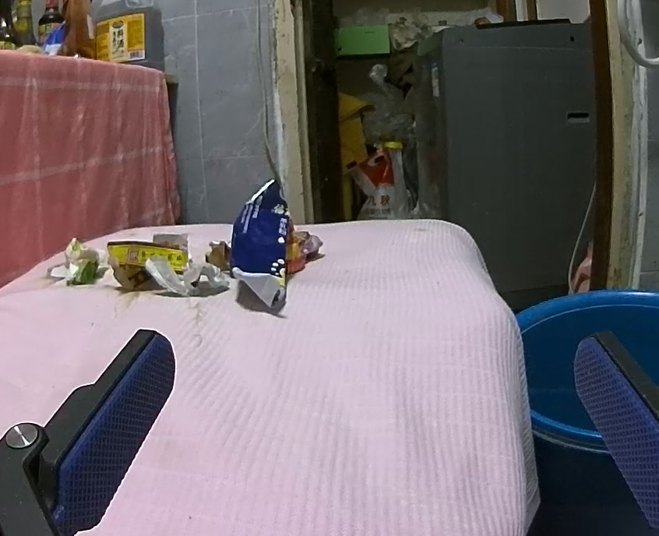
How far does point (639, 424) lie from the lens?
77mm

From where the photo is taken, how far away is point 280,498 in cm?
17.6

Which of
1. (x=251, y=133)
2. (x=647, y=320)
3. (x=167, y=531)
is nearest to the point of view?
(x=167, y=531)

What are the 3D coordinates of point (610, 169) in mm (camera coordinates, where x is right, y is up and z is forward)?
(627, 204, 923)

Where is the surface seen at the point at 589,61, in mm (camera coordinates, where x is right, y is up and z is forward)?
(747, 574, 1136)

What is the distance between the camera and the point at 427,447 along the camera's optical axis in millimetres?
210

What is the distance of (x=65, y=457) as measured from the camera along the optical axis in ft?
0.23

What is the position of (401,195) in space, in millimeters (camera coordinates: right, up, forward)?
(282, 281, 1848)

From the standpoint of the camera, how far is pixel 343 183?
1.83 meters

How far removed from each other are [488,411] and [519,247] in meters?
1.17

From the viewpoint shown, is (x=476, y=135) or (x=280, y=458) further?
(x=476, y=135)

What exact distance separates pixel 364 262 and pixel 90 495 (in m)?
0.36

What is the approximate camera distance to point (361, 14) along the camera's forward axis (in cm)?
194.3

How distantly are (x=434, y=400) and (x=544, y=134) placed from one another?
3.894 ft

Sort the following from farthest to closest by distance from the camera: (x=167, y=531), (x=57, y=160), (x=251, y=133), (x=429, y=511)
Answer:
(x=251, y=133) → (x=57, y=160) → (x=429, y=511) → (x=167, y=531)

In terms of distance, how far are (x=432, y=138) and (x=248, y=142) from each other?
2.300 feet

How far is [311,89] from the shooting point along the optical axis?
101.1 centimetres

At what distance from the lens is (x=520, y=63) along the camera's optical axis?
114.7 cm

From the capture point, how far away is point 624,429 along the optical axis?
0.08 metres

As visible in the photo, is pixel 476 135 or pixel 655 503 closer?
pixel 655 503

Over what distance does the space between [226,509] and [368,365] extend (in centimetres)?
12.1

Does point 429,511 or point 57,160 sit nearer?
point 429,511

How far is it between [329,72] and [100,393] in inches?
69.77
